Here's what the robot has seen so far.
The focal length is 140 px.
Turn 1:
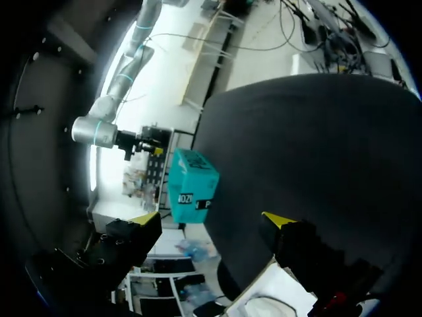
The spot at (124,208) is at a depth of 309.7 cm.
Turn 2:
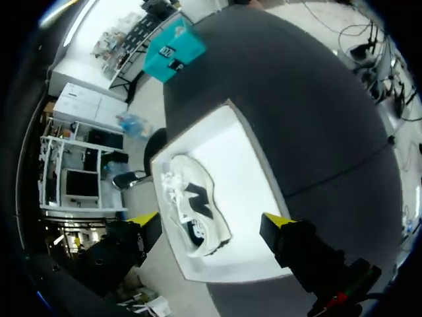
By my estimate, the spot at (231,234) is 33.2 cm from the camera.
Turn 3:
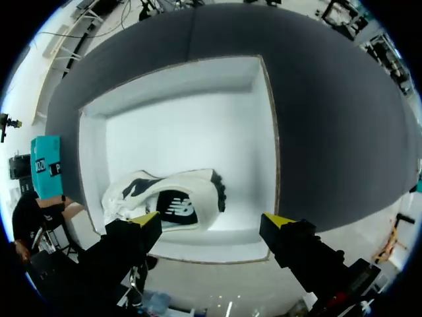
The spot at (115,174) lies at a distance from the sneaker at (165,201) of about 18.3 cm.
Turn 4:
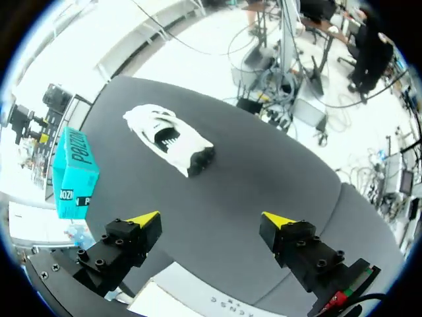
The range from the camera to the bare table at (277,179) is 26.8 cm.
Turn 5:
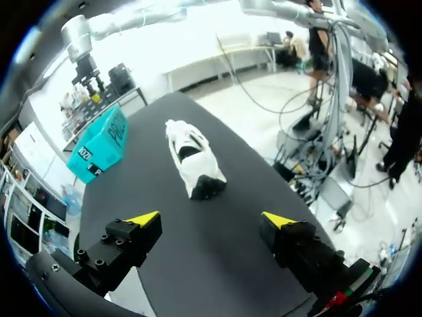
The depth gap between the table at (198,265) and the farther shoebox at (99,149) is 21.7 cm.
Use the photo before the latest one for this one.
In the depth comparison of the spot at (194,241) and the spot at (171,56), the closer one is the spot at (194,241).
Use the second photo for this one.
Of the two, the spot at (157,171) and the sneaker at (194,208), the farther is the spot at (157,171).
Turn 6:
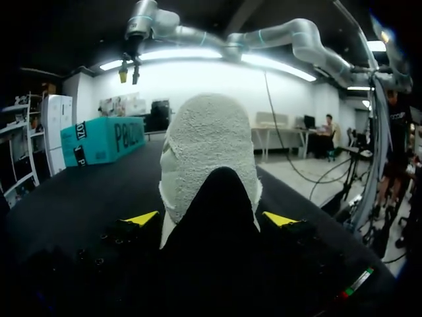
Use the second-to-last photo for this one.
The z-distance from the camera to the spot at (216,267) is 20.7 cm.
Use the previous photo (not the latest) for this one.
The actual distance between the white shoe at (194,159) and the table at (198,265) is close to 20.4 cm.
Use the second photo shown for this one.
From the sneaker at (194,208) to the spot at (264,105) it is 31.7 cm.
